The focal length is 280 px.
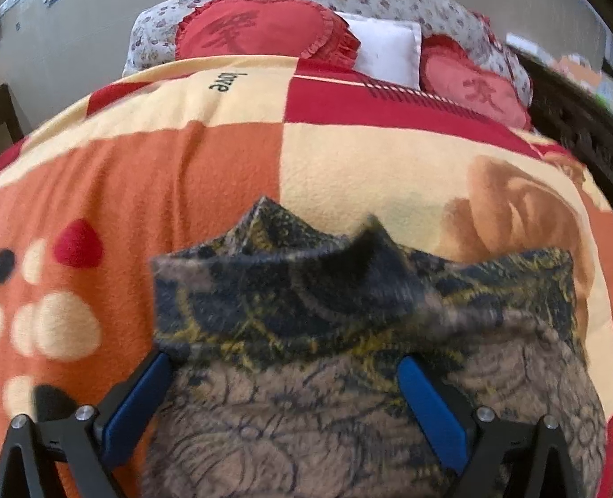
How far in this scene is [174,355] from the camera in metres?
0.089

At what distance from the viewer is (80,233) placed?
10.2cm

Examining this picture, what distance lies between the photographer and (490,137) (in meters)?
0.188

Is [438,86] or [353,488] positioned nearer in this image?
[353,488]

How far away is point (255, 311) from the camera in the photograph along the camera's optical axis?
89 millimetres

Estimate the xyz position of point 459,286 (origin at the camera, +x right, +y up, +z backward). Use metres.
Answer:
(0.066, -0.014, -0.104)

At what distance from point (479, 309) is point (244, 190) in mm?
117

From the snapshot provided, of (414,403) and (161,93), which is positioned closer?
(414,403)

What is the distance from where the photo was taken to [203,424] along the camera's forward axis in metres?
0.072

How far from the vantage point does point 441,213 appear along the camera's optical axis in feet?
0.417

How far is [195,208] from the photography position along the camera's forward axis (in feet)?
0.391

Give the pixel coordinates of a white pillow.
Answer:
(390, 43)

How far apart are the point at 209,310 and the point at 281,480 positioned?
0.061m

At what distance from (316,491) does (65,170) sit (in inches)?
8.78

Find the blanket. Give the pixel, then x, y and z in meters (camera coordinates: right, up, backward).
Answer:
(207,173), at (-0.049, 0.039, -0.128)

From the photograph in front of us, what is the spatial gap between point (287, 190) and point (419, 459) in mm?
123

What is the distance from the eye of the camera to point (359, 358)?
97mm

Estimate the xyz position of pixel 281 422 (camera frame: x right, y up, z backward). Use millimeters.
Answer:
(-7, -55, -74)

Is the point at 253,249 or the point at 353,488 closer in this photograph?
the point at 353,488
